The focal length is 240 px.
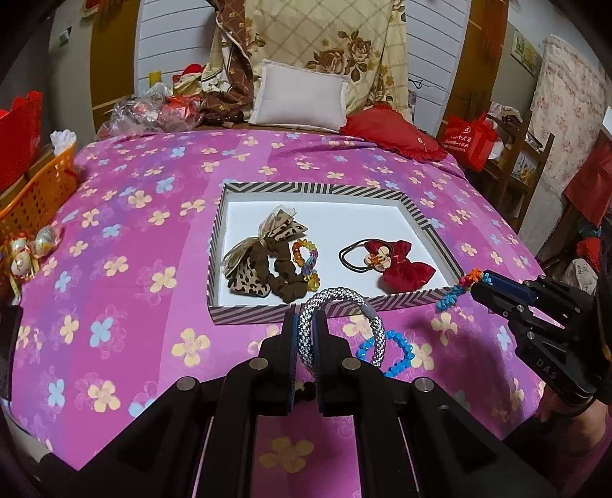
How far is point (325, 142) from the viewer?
57.4 cm

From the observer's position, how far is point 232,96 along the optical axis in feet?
2.470

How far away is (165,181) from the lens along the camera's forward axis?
369 mm

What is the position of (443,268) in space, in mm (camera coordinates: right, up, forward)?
(212, -17, 320)

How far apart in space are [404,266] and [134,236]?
393mm

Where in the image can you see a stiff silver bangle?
(344,307)

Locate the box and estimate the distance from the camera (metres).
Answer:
[329,188], 0.386 metres

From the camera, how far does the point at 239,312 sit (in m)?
0.207

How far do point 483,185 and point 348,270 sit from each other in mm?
1253

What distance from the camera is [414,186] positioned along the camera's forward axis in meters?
0.537

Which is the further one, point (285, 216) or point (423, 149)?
point (423, 149)

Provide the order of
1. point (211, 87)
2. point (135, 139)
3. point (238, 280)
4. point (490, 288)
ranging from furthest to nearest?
point (211, 87)
point (135, 139)
point (238, 280)
point (490, 288)

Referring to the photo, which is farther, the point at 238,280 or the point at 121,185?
the point at 121,185

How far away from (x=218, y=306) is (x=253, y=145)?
49.1 cm

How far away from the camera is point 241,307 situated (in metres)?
0.202

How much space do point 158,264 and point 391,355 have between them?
0.302 metres

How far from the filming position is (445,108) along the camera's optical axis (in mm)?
1028

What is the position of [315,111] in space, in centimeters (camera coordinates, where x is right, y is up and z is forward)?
(3.8, 59.8, 83.2)

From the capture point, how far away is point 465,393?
0.192 metres
